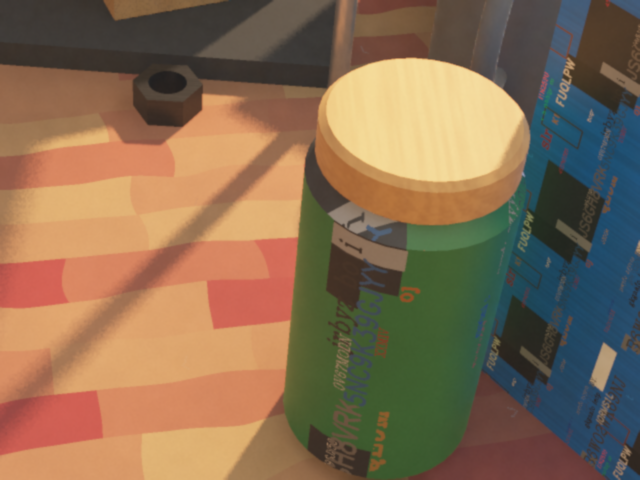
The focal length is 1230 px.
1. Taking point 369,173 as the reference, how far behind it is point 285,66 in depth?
about 227 mm
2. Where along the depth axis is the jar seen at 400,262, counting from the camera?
about 323 mm
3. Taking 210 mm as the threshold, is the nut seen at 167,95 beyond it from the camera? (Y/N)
Y
